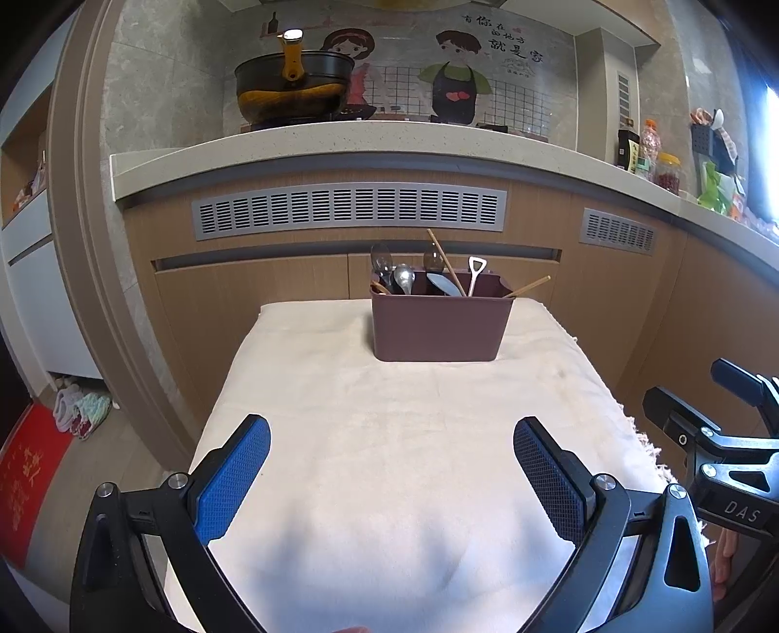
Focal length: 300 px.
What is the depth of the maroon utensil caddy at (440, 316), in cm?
39.3
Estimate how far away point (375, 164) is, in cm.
44.8
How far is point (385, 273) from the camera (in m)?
0.408
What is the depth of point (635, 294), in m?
0.618
